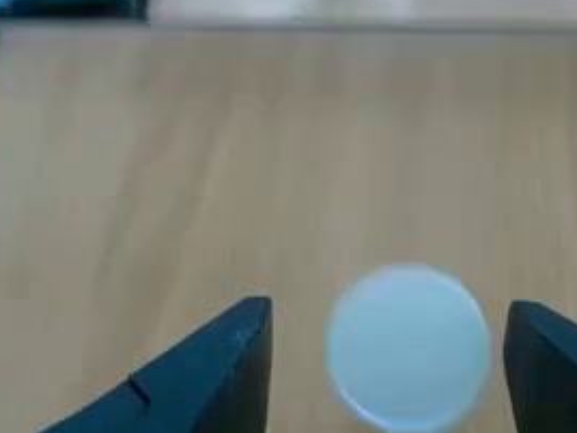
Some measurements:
Q1. Work out whether the surface at (x=287, y=421) or the surface at (x=104, y=171) is the more distant one. Reply in plain English.
A1. When the surface at (x=287, y=421) and the surface at (x=104, y=171) are compared by camera distance, the farther is the surface at (x=104, y=171).

Q2. Has the surface at (x=550, y=110) got more than 500 mm of space between it and the camera? Write 1 for yes and 0 for no.
A2. 0

Q3. Looking at this photo, what's the depth of the surface at (x=35, y=412)? No need to be exact. Reply in plain English.
A3. Along the camera's viewing axis, the surface at (x=35, y=412) is 186 mm out.

Q4. Depth to the surface at (x=52, y=145), please. No need to be exact. Reply in plain English.
A4. The surface at (x=52, y=145) lies at roughly 213 mm from the camera.

Q5. how far apart the surface at (x=104, y=171) and the surface at (x=287, y=421)
No need to be exact. Reply in plain English.
A5. The straight-line distance between the surface at (x=104, y=171) and the surface at (x=287, y=421) is 90 mm.

Q6. Judging from the image, how far is the surface at (x=52, y=145) from the surface at (x=35, y=412)? No need to be exact. Reply in plain English.
A6. distance from the surface at (x=52, y=145) to the surface at (x=35, y=412) is roughly 78 mm

Q7. Estimate the true distance between the surface at (x=569, y=149) and the surface at (x=125, y=173). No need to be exact. Reply in plain English.
A7. The estimated distance from the surface at (x=125, y=173) to the surface at (x=569, y=149) is 126 mm.

Q8. How far off is the surface at (x=125, y=173) from whoever took this picture? No need to be exact. Reply in plain English.
A8. Seen from the camera, the surface at (x=125, y=173) lies at a depth of 206 mm.

